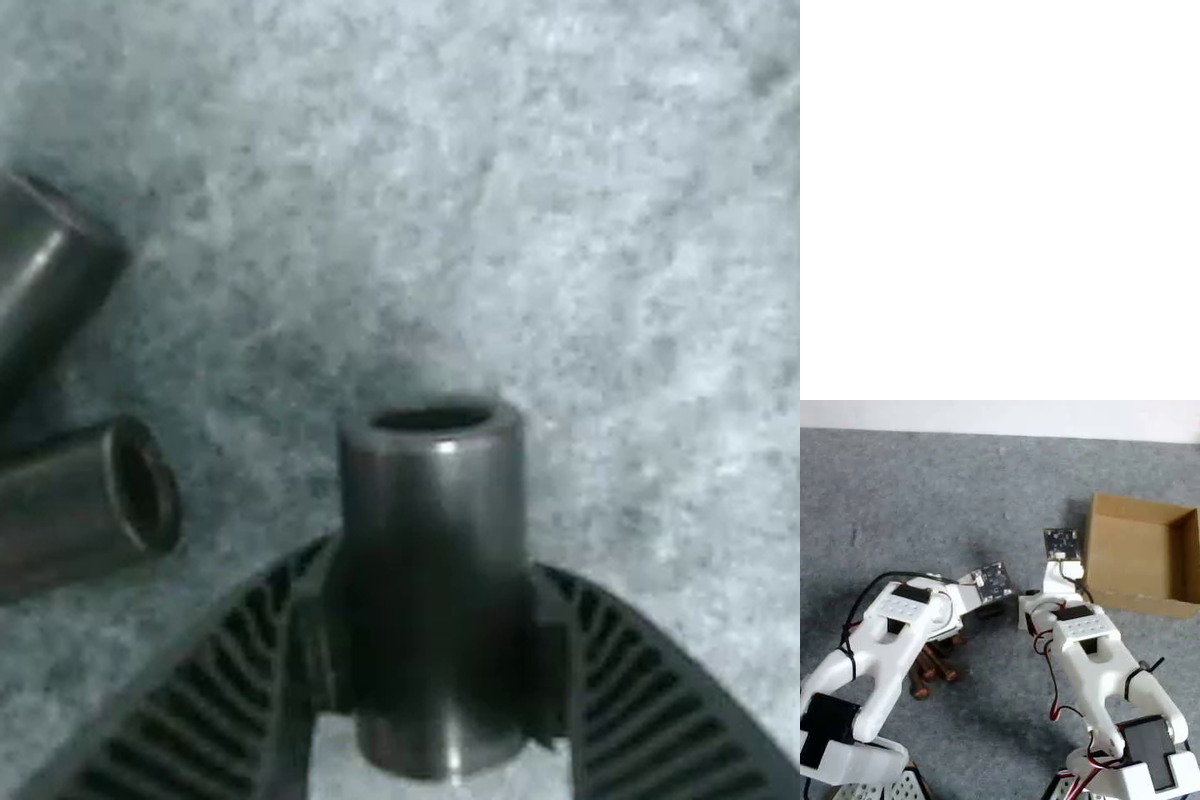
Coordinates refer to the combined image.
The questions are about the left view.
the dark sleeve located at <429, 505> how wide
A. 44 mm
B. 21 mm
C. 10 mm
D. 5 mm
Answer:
B
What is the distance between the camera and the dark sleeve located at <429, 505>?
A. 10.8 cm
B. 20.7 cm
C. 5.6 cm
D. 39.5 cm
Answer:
A
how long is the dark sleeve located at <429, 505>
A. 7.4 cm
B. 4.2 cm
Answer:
B
